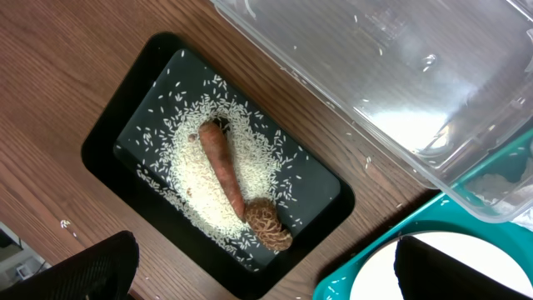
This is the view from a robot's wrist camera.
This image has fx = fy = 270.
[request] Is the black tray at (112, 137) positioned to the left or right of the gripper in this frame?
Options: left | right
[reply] left
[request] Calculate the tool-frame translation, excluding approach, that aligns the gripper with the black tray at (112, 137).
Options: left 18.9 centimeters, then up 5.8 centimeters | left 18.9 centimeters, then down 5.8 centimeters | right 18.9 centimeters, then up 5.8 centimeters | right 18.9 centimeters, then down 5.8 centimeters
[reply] left 18.9 centimeters, then down 5.8 centimeters
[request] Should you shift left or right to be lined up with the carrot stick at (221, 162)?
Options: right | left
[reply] left
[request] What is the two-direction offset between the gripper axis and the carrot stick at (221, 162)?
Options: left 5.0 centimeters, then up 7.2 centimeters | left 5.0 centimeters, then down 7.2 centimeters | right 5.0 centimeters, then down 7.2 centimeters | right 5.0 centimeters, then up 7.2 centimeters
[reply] left 5.0 centimeters, then down 7.2 centimeters
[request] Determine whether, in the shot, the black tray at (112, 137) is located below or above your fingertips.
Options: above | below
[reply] above
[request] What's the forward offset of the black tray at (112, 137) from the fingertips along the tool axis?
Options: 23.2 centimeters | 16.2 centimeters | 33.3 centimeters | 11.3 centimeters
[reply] 23.2 centimeters
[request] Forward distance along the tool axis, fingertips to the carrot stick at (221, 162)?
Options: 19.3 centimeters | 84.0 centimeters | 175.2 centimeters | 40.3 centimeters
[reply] 19.3 centimeters
